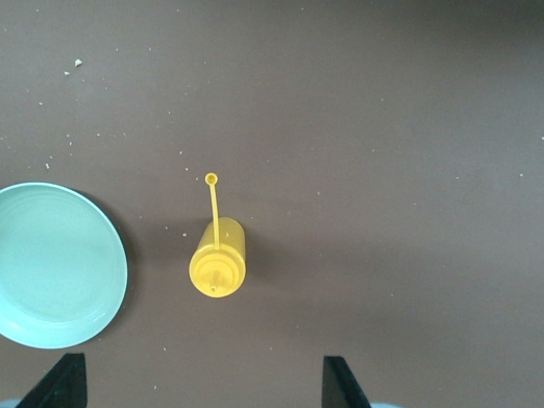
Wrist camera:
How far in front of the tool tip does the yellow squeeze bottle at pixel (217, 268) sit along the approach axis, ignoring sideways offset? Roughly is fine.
~17 centimeters
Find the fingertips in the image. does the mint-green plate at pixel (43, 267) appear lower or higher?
Higher
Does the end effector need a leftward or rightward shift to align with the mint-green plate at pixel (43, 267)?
Left
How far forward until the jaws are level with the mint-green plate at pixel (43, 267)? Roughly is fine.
~32 centimeters
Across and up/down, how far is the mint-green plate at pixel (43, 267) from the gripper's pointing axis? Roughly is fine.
22 centimeters to the left and 4 centimeters down
